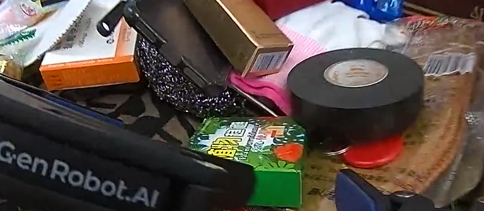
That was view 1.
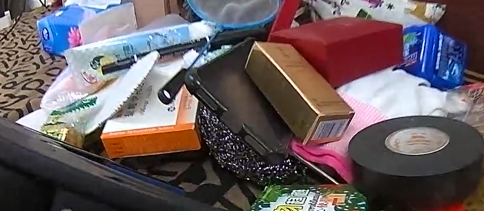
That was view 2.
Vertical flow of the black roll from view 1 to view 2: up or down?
down

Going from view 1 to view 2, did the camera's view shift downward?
no

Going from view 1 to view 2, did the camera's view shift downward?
no

